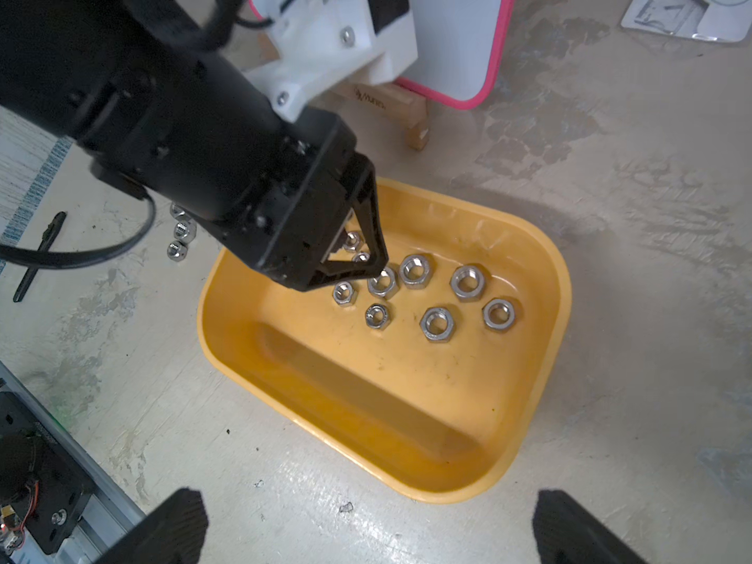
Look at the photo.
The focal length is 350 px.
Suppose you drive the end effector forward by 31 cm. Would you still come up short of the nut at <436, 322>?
No
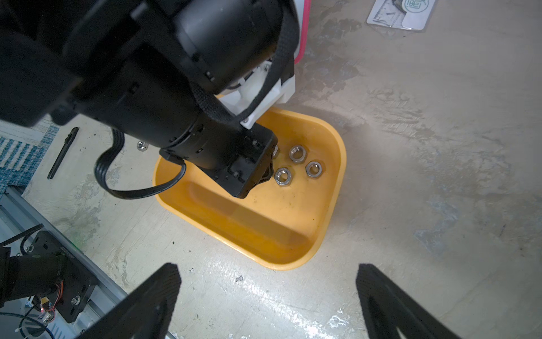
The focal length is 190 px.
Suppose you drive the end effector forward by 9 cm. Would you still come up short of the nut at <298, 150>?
Yes
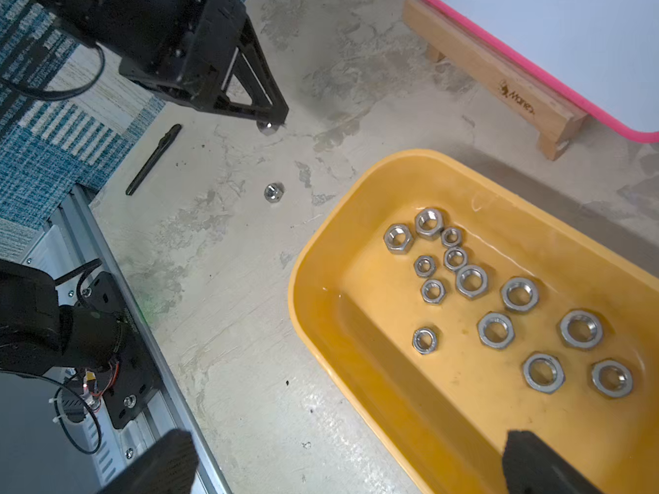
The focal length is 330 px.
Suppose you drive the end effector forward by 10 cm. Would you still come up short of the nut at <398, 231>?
Yes
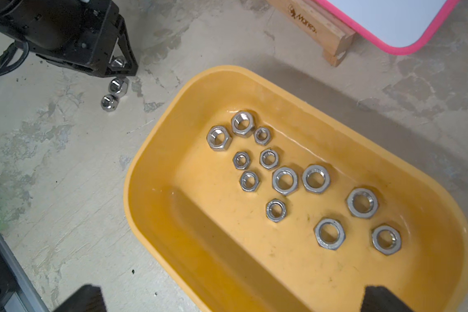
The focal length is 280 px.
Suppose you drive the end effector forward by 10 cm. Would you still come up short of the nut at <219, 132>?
Yes
